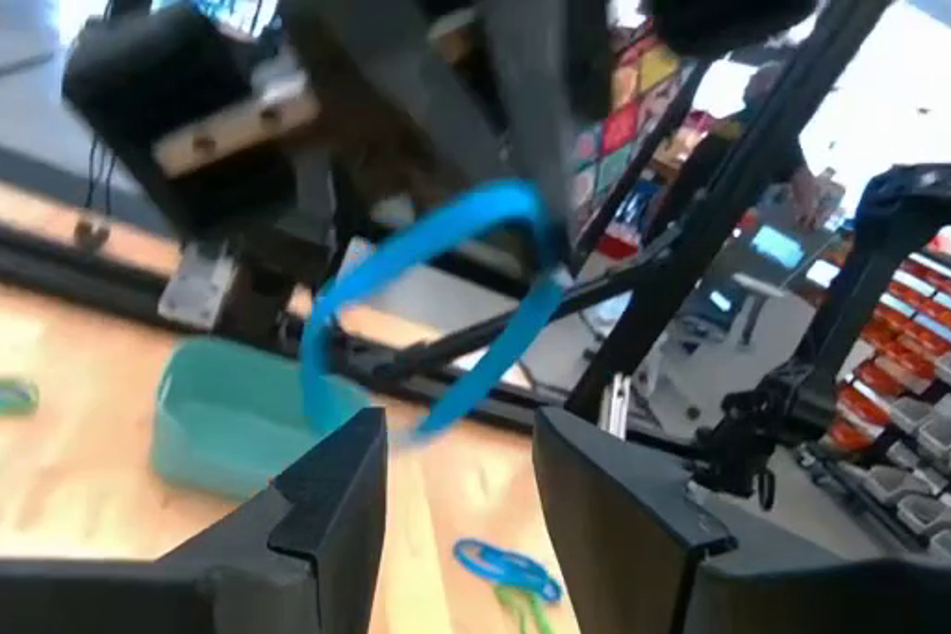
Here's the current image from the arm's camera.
How far should I advance the hand so its fingertips are level with the teal-green basket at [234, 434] (centimetres)? Tell me briefly.
=> About 31.5 centimetres along the axis.
Can you confirm the teal-green basket lies to the right of the end effector?
=> no
